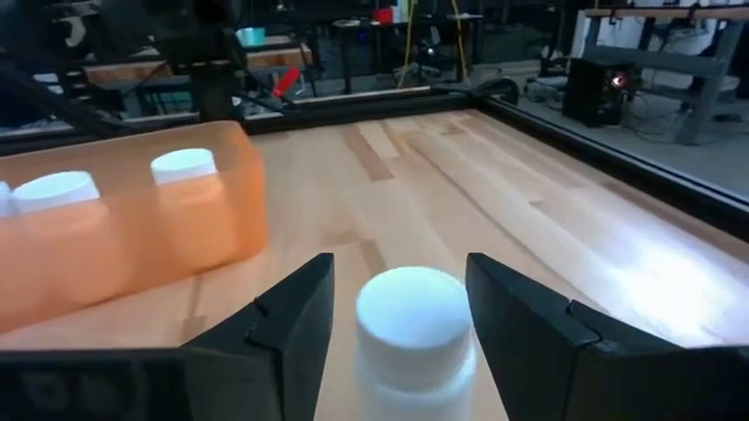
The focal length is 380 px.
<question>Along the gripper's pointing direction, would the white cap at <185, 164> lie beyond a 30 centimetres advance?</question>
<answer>No</answer>
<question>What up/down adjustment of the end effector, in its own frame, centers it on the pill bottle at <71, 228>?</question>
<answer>2.8 centimetres down</answer>
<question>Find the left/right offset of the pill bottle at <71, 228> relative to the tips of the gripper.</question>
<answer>17.4 centimetres left</answer>
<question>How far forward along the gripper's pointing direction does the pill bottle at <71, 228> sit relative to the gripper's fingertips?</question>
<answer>About 9.4 centimetres</answer>
